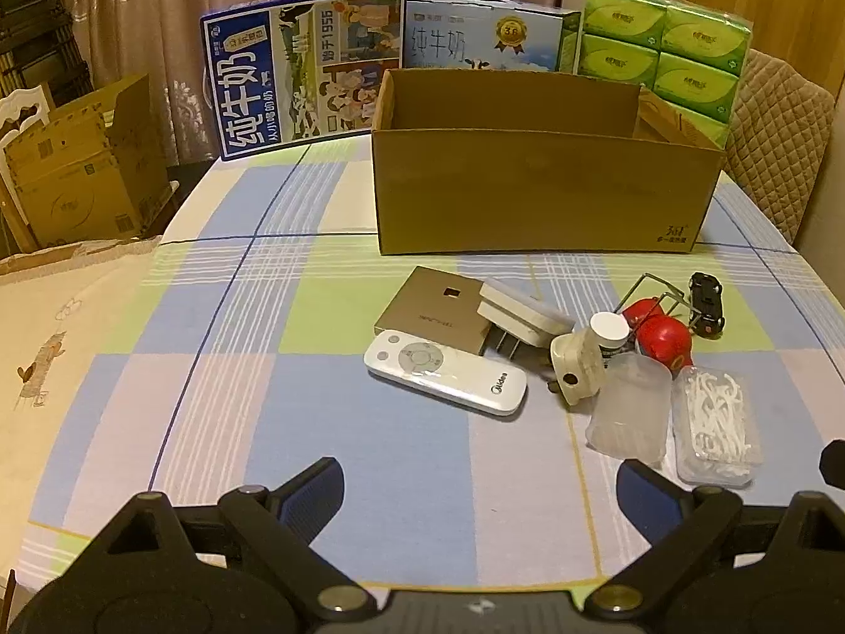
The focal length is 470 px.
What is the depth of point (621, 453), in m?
0.30
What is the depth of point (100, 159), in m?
0.79
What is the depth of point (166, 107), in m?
1.31
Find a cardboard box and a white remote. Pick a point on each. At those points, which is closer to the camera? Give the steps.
Cardboard box: at (484, 159), depth ≈ 37.0 cm
White remote: at (473, 381), depth ≈ 32.1 cm
Comparison: 32.1 < 37.0
Closer: white remote
